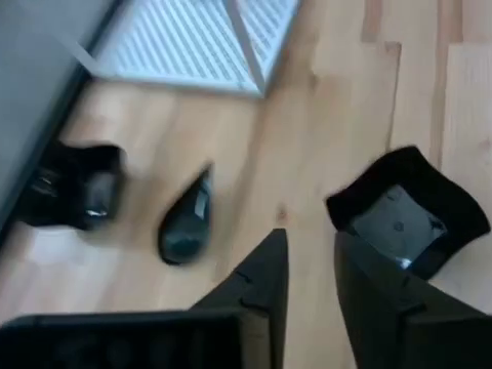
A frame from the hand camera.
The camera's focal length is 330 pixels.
Can you confirm the jaws are lined up with the square plate at pixel x=409, y=211 to within 0.05 m?
A: No
B: Yes
Answer: A: No
What's the approach distance from the fingertips to the square plate at pixel x=409, y=211?
A: 0.27 m
B: 0.14 m
C: 0.04 m
D: 0.08 m
Answer: B: 0.14 m
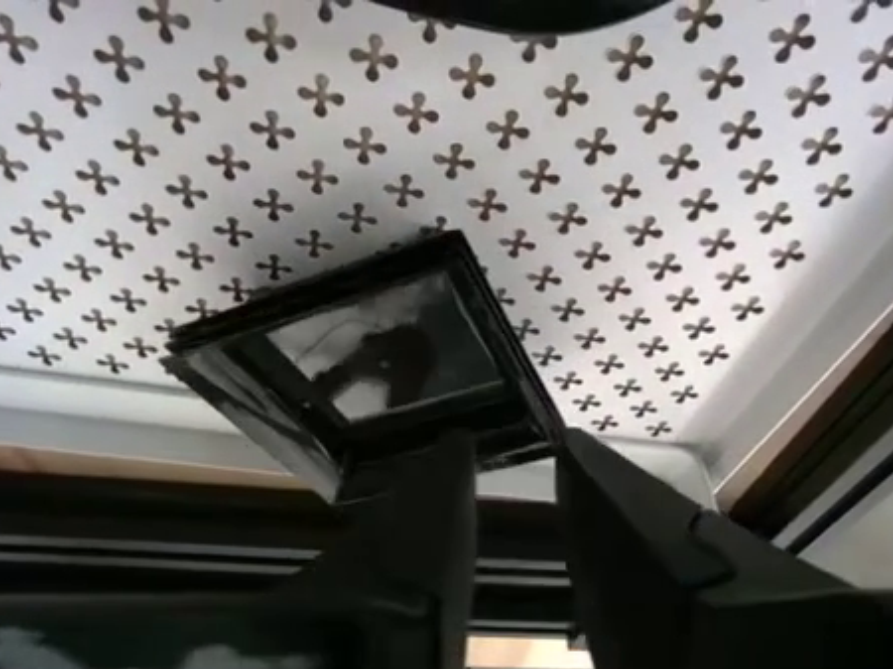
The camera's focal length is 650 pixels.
What's the approach distance from the fingertips to the glossy dark square mini plate at pixel x=364, y=358?
A: 0.05 m
B: 0.03 m
Answer: B: 0.03 m
